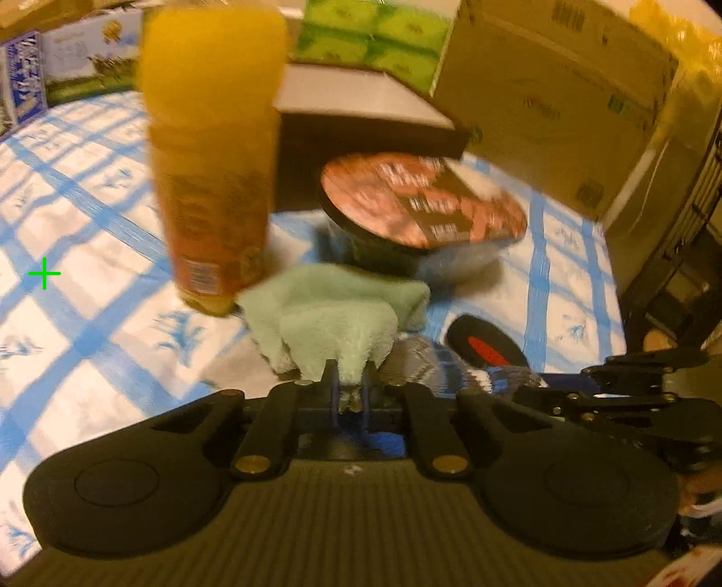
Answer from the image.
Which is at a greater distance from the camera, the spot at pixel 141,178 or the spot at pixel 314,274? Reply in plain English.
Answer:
In this photo, of the spot at pixel 141,178 and the spot at pixel 314,274, the more distant one is the spot at pixel 141,178.
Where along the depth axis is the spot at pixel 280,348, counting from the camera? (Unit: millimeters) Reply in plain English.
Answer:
The distance between the lens and the spot at pixel 280,348 is 216 mm.
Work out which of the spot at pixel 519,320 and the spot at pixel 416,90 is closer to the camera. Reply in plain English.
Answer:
Looking at the spot at pixel 519,320 and the spot at pixel 416,90, what sits nearer the lens is the spot at pixel 519,320.
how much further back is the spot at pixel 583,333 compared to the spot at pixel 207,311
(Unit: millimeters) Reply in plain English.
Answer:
From the viewpoint, the spot at pixel 583,333 is farther than the spot at pixel 207,311 by approximately 77 mm.
